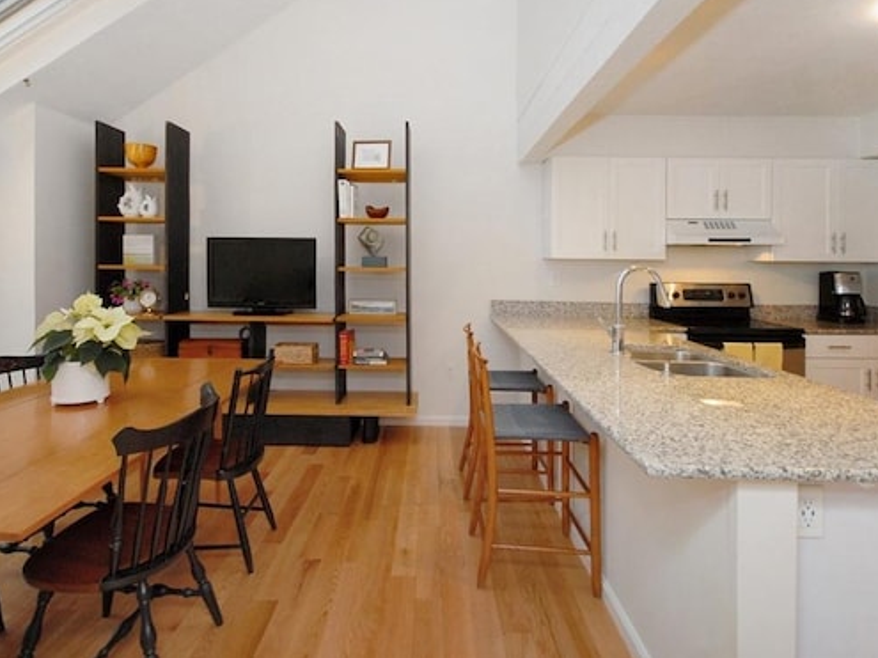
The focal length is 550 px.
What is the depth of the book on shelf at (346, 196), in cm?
387.3
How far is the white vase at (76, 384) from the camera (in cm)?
207.6
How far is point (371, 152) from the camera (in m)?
4.02
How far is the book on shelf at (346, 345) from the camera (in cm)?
391.8
